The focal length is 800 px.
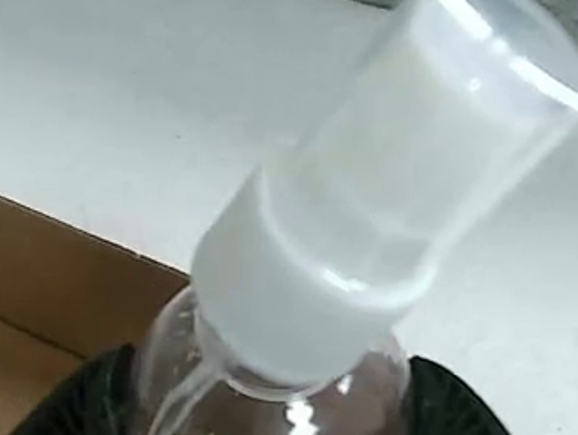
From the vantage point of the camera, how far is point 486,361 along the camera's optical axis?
0.229 metres

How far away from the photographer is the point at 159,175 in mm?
258

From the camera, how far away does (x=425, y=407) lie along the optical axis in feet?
0.377

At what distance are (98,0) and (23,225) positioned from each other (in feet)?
0.495

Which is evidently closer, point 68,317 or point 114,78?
point 68,317

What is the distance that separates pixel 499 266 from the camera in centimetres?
25.2

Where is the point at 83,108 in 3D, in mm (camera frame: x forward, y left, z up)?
(273, 70, 37)

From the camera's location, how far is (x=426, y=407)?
0.115m

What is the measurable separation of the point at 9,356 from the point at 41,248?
4.0 centimetres

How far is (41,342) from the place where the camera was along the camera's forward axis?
0.213 m

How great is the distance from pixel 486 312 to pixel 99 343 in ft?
0.372

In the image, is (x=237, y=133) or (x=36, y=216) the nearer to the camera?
(x=36, y=216)

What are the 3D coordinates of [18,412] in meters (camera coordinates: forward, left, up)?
(0.200, 0.069, -0.050)

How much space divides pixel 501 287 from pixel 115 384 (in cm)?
15.6

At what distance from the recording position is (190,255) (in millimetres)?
239

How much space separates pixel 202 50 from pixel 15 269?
0.131 meters

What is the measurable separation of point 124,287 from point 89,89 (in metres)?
0.116

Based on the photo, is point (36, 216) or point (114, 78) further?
point (114, 78)

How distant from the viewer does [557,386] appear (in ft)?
0.745

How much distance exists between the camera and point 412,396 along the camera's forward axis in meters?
0.121

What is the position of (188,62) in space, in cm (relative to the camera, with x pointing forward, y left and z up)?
(29.4, 3.7, 5.6)
